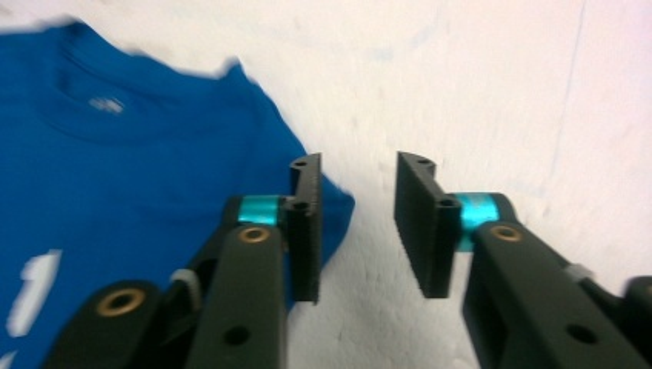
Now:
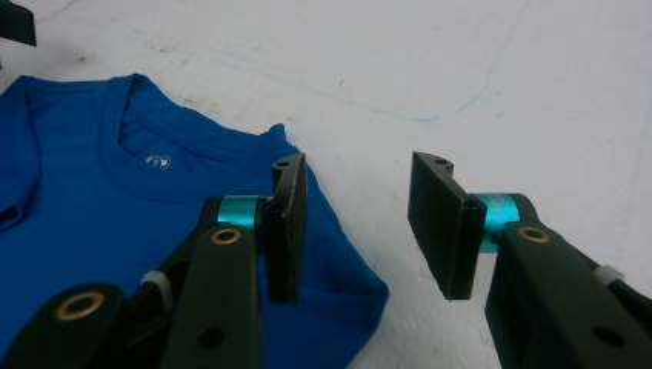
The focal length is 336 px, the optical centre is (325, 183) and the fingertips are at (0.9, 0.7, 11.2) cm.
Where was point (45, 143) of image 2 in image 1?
out of view
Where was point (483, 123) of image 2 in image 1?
[435, 61]
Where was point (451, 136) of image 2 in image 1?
[405, 74]
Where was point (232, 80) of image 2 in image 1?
[182, 26]
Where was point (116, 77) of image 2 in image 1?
[52, 28]
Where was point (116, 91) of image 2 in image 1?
[53, 42]
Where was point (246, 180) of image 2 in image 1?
[208, 123]
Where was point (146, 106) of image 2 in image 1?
[88, 54]
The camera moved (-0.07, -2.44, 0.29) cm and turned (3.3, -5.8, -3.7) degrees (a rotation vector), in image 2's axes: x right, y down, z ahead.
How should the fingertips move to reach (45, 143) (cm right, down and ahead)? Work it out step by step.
Match in image 1: out of view, so can't triangulate
Depth: about 21.5 cm
Right of the camera: about -18.2 cm
Down from the camera: about -2.6 cm
From the fingertips = (right, down, depth) - fingertips = (-18.2, -2.6, 21.5) - (0.9, 0.7, 11.2) = (-19.1, -3.3, 10.3) cm
Between the fingers? no
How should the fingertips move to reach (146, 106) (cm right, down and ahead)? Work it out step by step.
Match in image 1: (88, 54)
Lens distortion: small
Without the rotation = (88, 54) rotated by (-3.3, 5.8, 3.7) degrees = (147, 70)
Parallax in y = 70 - 106 = -36 px
Pixels from centre = 70 - 183 = -113 px
Depth = (focal length * move down - pixels from centre * move ahead) / parallax = (336 * (-2.44) - (-113) * 0.29) / (-36) = (-819.84 - (-32.77)) / (-36) = -787.07 / (-36) = 21.9 cm
Right of the camera: about -11.8 cm
Down from the camera: about -5.1 cm
From the fingertips = (right, down, depth) - fingertips = (-11.8, -5.1, 21.9) - (0.9, 0.7, 11.2) = (-12.7, -5.8, 10.7) cm
Between the fingers? no
